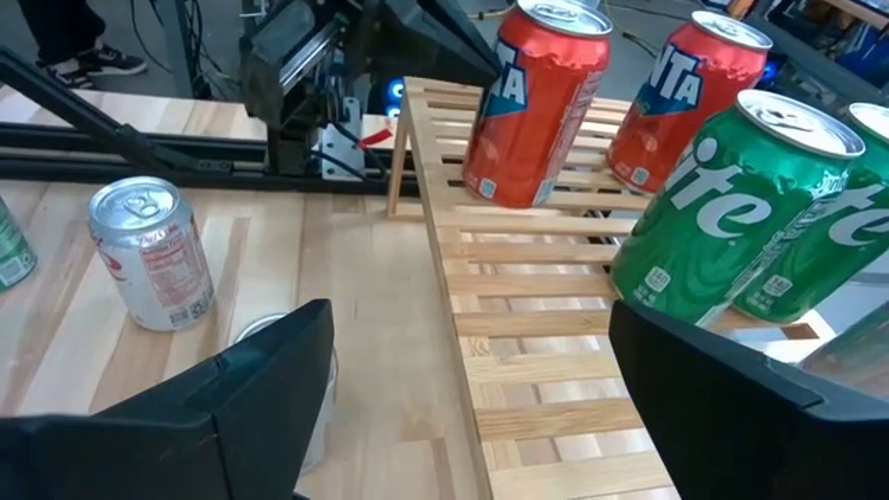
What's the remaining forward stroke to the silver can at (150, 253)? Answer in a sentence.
The approach depth from the fingertips to the silver can at (150, 253) is about 19.2 cm.
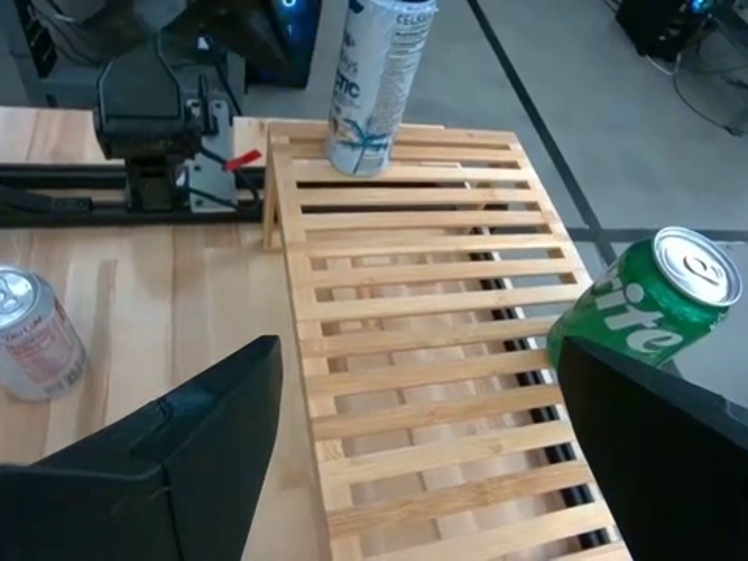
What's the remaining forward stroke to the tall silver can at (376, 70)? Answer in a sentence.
The approach depth from the fingertips to the tall silver can at (376, 70) is about 28.4 cm.
